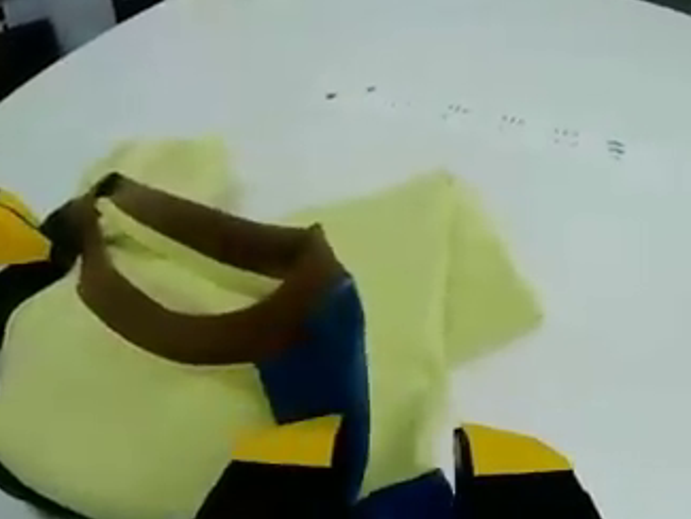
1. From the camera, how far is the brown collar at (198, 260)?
0.173 metres or so.
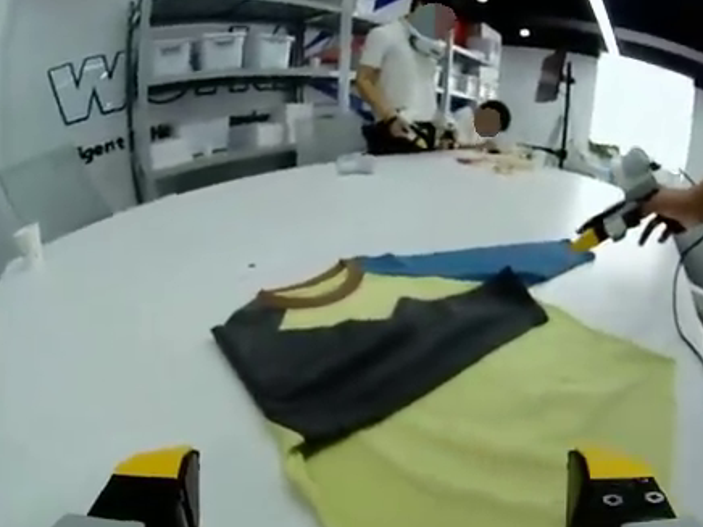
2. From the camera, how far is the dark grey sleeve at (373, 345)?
0.294 metres or so.
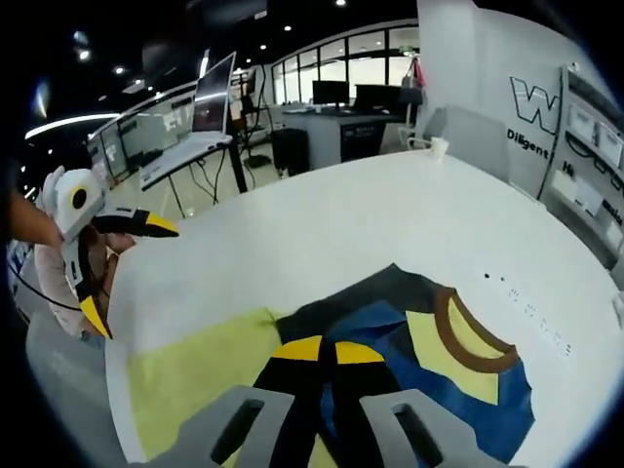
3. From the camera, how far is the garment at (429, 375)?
0.149 metres or so.
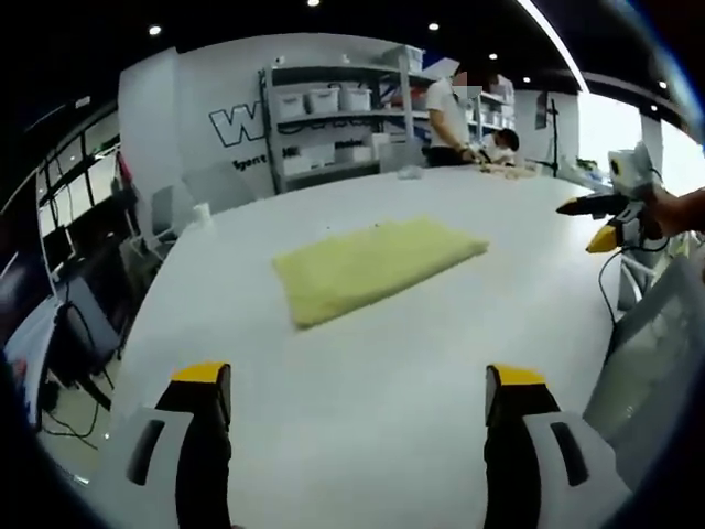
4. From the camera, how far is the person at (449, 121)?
1.377 metres or so.
